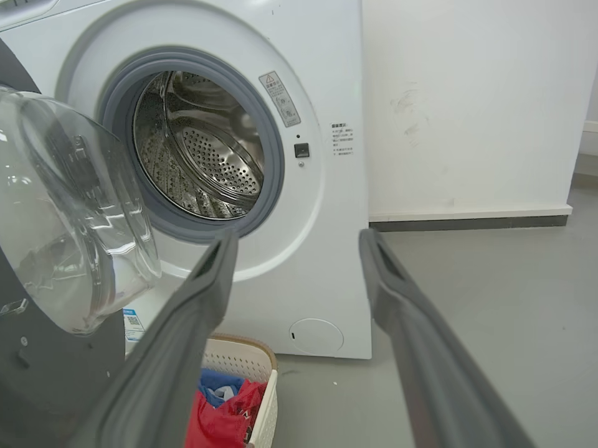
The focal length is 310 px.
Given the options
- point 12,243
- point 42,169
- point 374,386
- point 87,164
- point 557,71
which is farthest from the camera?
point 557,71

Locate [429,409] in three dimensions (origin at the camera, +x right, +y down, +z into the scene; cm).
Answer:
(2.6, 3.7, 6.1)

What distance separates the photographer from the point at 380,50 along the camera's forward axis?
90.3 cm

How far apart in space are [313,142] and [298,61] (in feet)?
0.37

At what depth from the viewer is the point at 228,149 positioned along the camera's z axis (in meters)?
0.90

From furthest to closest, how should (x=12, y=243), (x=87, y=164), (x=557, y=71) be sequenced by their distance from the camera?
(x=557, y=71) → (x=87, y=164) → (x=12, y=243)

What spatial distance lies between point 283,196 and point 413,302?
0.45m

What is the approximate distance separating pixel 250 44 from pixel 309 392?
646mm

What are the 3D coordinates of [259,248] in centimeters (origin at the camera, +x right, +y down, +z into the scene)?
(-7.6, 4.6, 58.1)

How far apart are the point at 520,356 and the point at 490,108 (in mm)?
700

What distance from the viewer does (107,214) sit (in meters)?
0.35

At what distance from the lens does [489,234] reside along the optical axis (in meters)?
1.06

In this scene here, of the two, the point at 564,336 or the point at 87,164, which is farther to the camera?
the point at 564,336

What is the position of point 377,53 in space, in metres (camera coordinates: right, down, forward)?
(0.234, -0.512, 0.907)

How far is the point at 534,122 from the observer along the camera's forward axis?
3.020 feet

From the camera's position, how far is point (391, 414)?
0.58m

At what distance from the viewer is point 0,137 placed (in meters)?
0.24

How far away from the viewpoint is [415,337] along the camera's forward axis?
0.237 feet

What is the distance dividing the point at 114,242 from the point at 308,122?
0.30 meters

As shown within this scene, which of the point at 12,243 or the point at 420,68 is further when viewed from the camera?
the point at 420,68

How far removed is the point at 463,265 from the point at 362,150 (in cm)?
68.2

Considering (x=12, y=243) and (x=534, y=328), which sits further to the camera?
(x=534, y=328)

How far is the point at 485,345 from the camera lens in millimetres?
686
